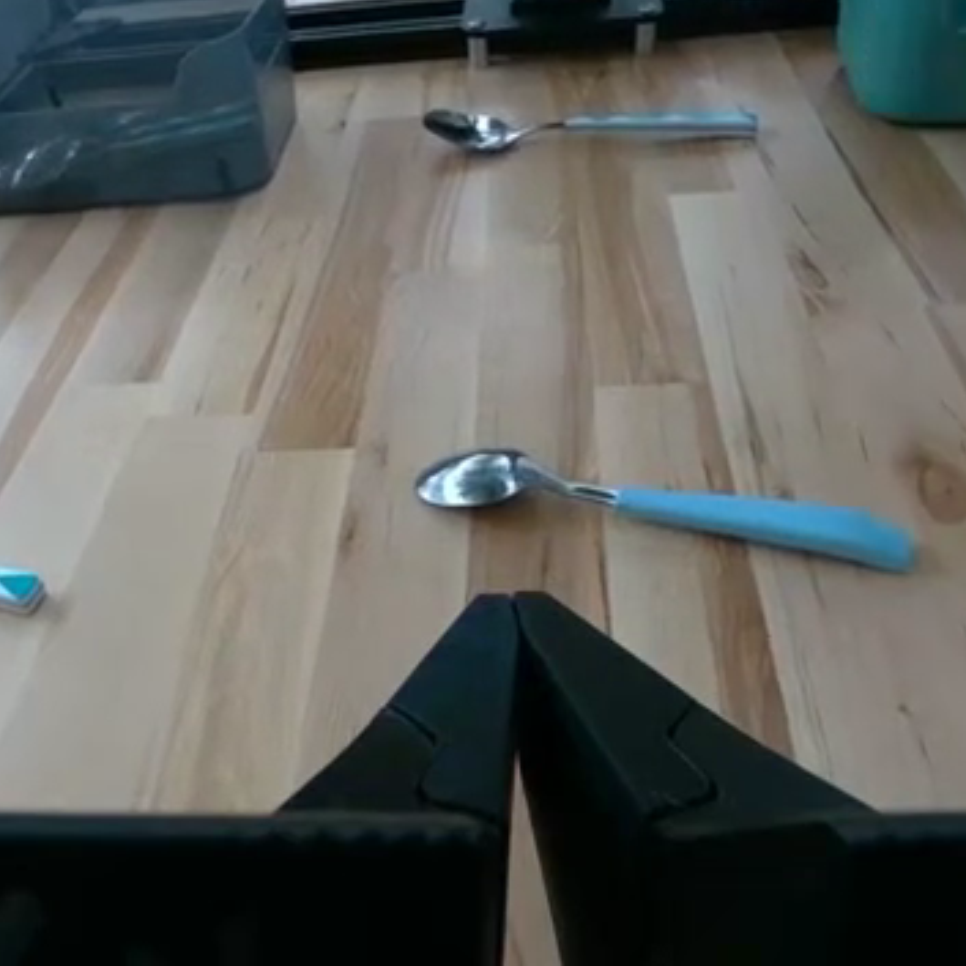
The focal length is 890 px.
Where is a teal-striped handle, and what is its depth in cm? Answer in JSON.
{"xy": [4, 586], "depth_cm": 28.7}
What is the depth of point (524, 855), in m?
0.22
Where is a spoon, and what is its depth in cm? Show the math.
Location: (477, 477)
Endpoints: (426, 471), (909, 539)
Size in pixels = √((909 − 426)² + (539 − 471)²) = 488 px
Actual size ≈ 15.3 cm
Depth = focal length × actual size ÷ size in pixels = 890 × 15.3 ÷ 488 = 27.9 cm
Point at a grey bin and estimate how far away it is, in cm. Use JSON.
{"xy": [138, 116], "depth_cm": 45.4}
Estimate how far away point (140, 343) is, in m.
0.39
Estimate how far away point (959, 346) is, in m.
0.33
